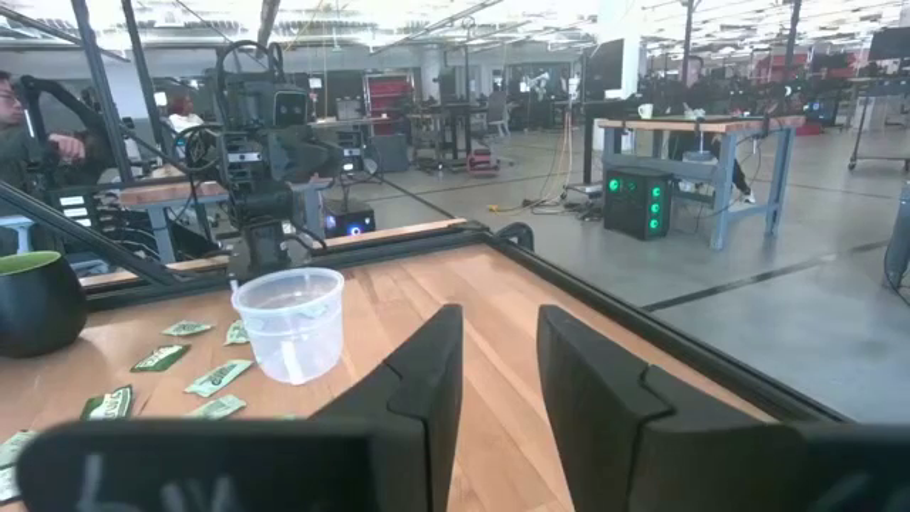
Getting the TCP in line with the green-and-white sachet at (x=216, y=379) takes 0.248 metres left and 0.223 metres down.
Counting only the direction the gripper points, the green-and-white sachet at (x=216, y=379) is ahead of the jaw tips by 0.292 metres.
